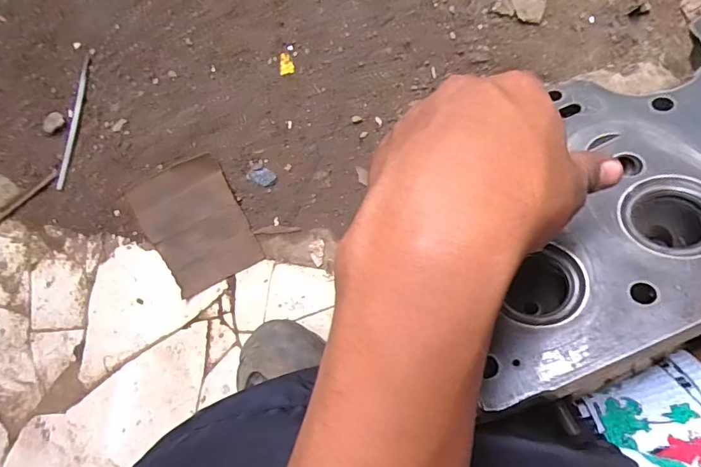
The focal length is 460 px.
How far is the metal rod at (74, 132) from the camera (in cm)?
36.2
